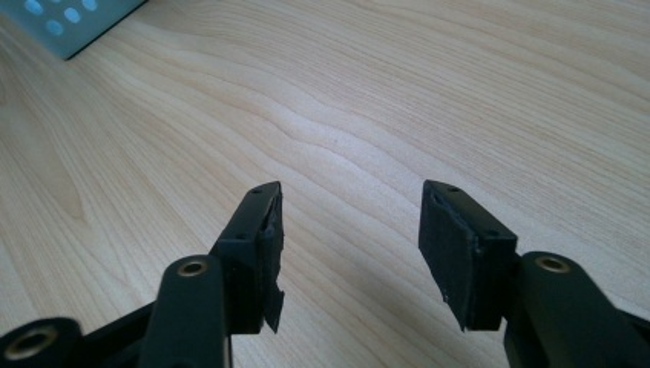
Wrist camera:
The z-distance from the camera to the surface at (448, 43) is 0.192 metres.
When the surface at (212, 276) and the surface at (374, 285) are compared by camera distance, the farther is the surface at (374, 285).
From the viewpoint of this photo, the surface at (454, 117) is 0.168 metres away.
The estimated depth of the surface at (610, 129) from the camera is 0.150 metres.
